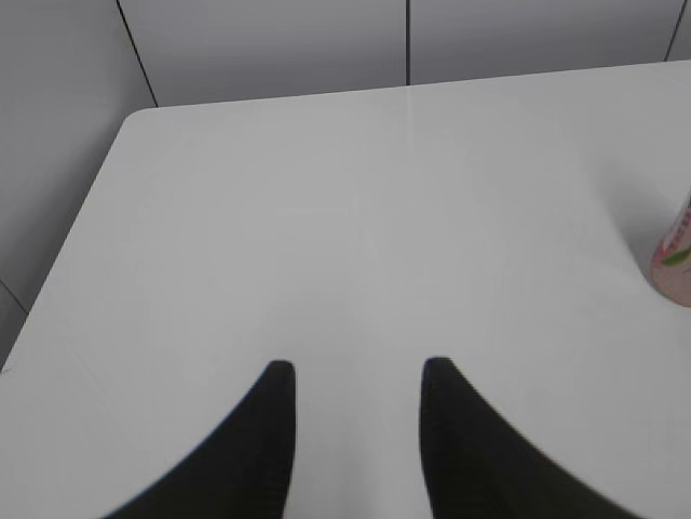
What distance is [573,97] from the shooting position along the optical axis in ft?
2.191

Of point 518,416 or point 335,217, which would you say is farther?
point 335,217

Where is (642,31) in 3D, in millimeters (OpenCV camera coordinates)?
(416, -294, 750)

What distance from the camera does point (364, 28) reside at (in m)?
0.741

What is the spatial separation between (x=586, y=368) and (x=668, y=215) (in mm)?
204

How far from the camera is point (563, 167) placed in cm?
57.4

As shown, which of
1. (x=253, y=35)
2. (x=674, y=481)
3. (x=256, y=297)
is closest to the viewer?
(x=674, y=481)

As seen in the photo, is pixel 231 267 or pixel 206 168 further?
pixel 206 168

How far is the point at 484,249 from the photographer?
1.641 ft

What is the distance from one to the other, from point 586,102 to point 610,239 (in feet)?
0.792

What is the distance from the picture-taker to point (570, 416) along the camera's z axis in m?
0.379

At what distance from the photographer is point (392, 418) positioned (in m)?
0.388

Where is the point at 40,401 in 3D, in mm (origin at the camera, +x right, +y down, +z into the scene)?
(-242, 126, 425)

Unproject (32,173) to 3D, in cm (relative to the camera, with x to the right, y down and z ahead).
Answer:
(-33.4, -7.3, 57.4)

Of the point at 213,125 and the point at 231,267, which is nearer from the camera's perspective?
the point at 231,267

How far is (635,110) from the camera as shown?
63.8 cm

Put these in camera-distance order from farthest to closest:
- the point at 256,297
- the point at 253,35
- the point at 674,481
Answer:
the point at 253,35 → the point at 256,297 → the point at 674,481

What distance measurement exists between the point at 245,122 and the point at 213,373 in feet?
1.222

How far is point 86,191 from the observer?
66.3cm

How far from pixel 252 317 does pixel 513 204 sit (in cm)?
28.2

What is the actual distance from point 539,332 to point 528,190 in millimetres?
178

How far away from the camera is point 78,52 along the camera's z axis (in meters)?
0.647

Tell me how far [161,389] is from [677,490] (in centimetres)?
36.8
